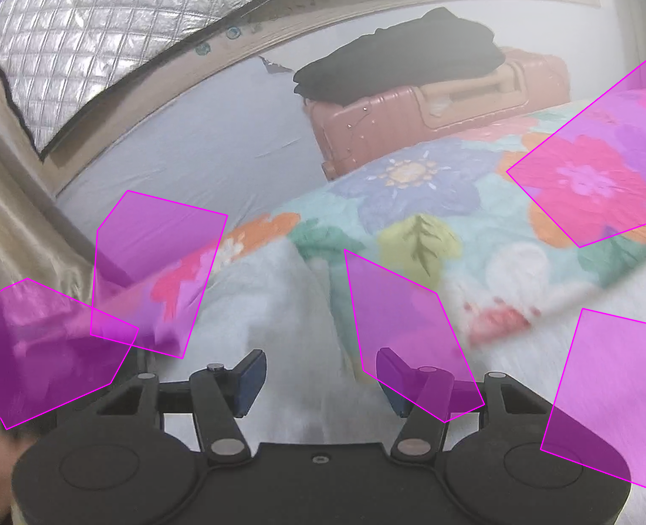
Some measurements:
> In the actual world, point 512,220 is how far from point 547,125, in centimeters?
roughly 17.6 cm
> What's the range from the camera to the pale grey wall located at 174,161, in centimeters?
roughly 62.1 cm
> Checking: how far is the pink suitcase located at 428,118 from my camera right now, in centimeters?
roughly 33.9 cm
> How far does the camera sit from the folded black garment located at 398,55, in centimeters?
roughly 32.6 cm
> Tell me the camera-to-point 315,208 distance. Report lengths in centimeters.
roughly 30.7 cm
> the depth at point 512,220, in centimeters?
roughly 19.9 cm
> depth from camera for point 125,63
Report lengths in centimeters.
roughly 45.2 cm
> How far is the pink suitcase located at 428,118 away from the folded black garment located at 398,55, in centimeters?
roughly 9.3 cm
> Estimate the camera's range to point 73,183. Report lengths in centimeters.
roughly 58.7 cm
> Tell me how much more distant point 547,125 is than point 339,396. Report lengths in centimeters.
roughly 9.6 cm
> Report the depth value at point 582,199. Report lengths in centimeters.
roughly 18.2 cm
